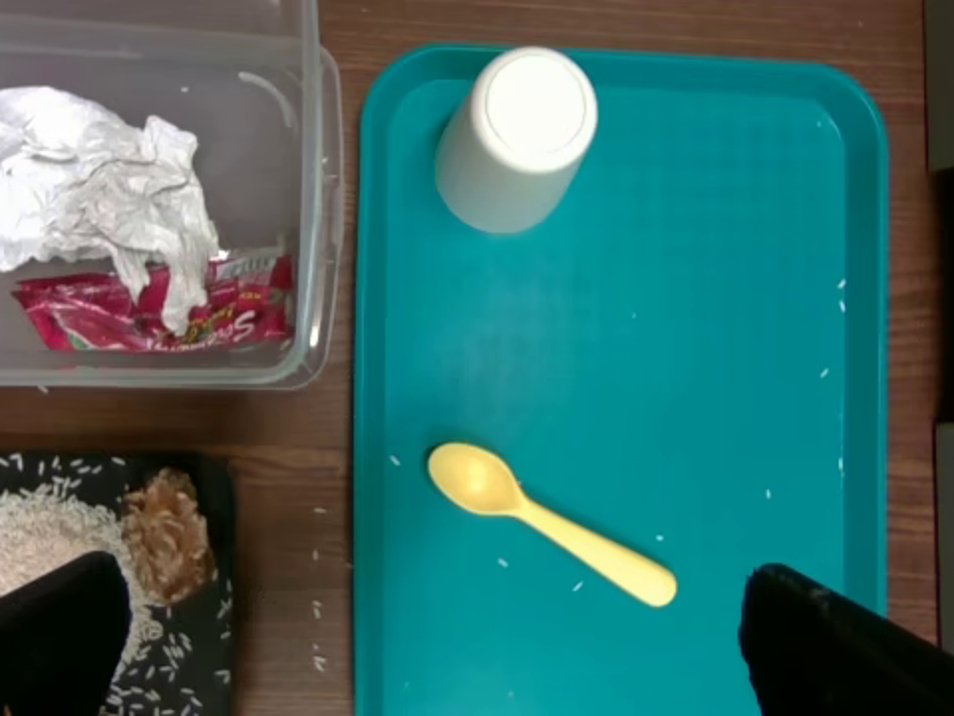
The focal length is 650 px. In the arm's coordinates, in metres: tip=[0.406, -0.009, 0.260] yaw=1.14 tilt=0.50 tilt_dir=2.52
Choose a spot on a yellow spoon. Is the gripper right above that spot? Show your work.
Yellow spoon: at (472, 476)
Where the gripper would land: (386, 436)
Error right in the picture: about 0.046 m
Error up in the picture: about -0.021 m
Picture right, in the arm's axes = (cos(yaw), sin(yaw)) = (cos(1.14), sin(1.14)) = (0.418, 0.909)
Picture up, in the arm's axes = (-sin(yaw), cos(yaw)) = (-0.909, 0.418)
Move = error right * picture right + error up * picture up = 0.046 * (0.418, 0.909) + (-0.021) * (-0.909, 0.418) = (0.038, 0.033) m
Goal = tip + move = (0.406, -0.009) + (0.038, 0.033) = (0.444, 0.024) m
Length of the move = sqrt(0.038^2 + 0.033^2) = 0.050 m
Lined up (within 0.02 m)? 0.050 >= 0.02, so no
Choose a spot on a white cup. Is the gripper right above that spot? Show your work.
White cup: at (517, 138)
Where the gripper would land: (386, 436)
Error right in the picture: about 0.052 m
Error up in the picture: about 0.136 m
Picture right, in the arm's axes = (cos(yaw), sin(yaw)) = (cos(1.14), sin(1.14)) = (0.418, 0.909)
Picture up, in the arm's axes = (-sin(yaw), cos(yaw)) = (-0.909, 0.418)
Move = error right * picture right + error up * picture up = 0.052 * (0.418, 0.909) + 0.136 * (-0.909, 0.418) = (-0.102, 0.104) m
Goal = tip + move = (0.406, -0.009) + (-0.102, 0.104) = (0.304, 0.095) m
Length of the move = sqrt((-0.102)^2 + 0.104^2) = 0.146 m
Lined up (within 0.02 m)? 0.146 >= 0.02, so no
